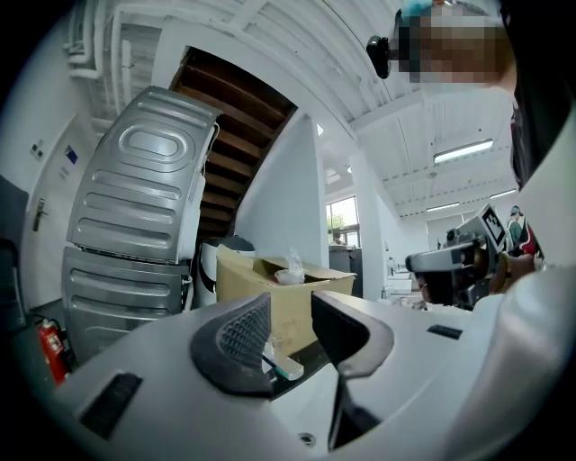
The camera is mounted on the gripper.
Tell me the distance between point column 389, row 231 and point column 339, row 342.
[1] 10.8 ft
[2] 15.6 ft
2
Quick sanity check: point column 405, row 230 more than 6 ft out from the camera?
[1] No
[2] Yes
2
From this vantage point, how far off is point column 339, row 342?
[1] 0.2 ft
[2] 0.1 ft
1
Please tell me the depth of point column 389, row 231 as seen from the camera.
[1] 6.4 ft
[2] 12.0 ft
2
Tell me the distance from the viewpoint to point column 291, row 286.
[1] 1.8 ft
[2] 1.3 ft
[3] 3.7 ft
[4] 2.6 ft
2
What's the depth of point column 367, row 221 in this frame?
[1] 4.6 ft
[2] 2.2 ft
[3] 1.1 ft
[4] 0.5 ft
1
